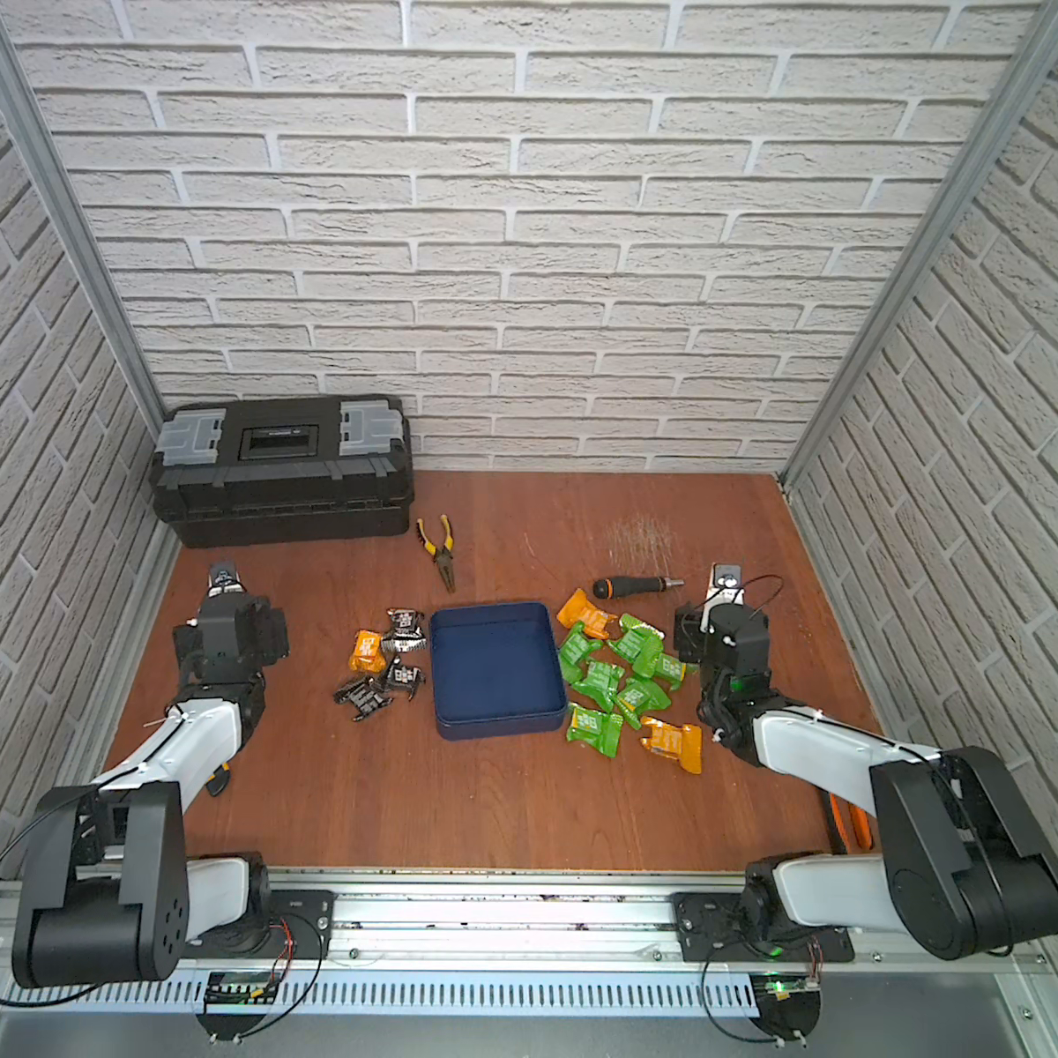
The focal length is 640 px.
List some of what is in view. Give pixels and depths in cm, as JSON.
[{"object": "black toolbox grey latches", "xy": [298, 467], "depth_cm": 99.9}]
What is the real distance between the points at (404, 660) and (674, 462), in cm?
67.5
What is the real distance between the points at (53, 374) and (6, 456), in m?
0.157
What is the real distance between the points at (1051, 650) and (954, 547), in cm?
18.0
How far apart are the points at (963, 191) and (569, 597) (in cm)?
75.6
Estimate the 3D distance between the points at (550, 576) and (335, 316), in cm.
55.2
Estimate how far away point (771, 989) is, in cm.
72.9
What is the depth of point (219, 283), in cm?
97.3
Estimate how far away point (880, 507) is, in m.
1.017
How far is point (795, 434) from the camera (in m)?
1.198
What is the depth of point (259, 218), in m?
0.897
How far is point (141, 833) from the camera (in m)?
0.434
